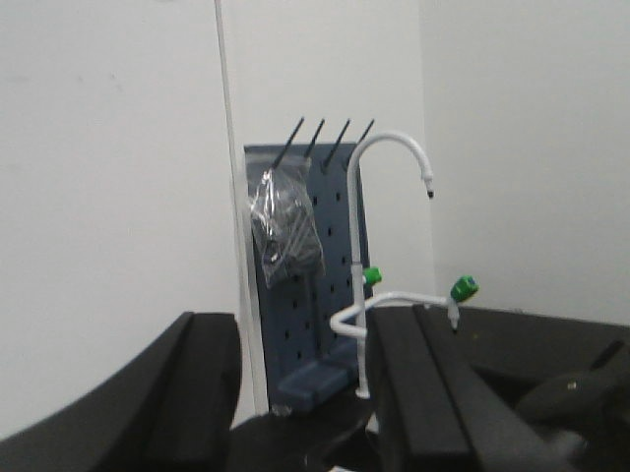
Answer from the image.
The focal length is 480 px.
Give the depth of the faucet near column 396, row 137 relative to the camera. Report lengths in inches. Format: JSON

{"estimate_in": 36.0}

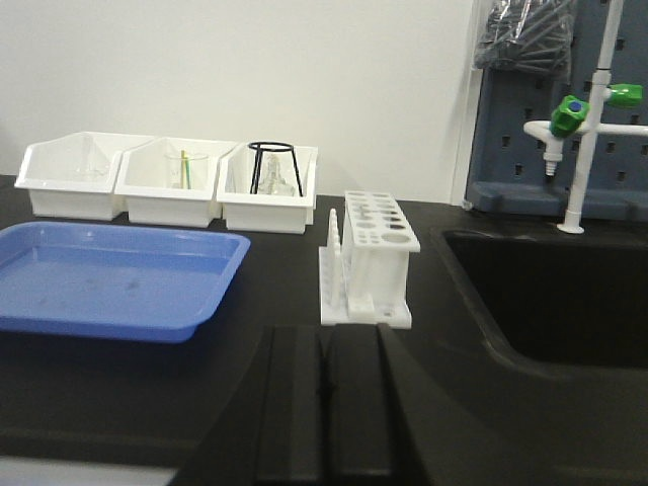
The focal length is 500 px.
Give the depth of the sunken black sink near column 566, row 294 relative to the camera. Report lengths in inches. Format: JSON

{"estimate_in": 35.1}

